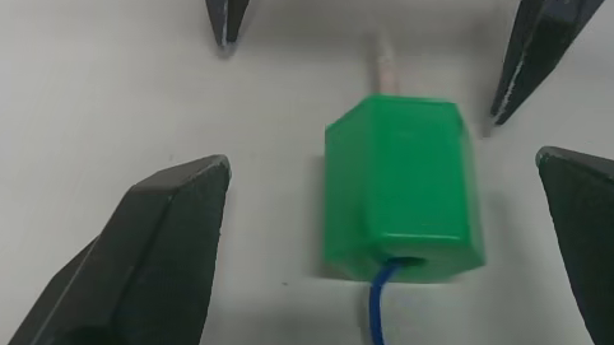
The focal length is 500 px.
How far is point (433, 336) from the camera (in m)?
0.099
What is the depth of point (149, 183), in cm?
8.0
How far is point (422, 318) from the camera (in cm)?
10.1
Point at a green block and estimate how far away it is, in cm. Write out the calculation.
Pixel: (400, 175)
Edge pixels: (404, 279), (406, 97)
Size in the image = sqrt((406 - 404)^2 + (279 - 97)^2) = 182 px
Physical size: about 3.6 cm
Depth = focal length * physical size / size in the image = 500 * 3.6 / 182 = 9.9 cm
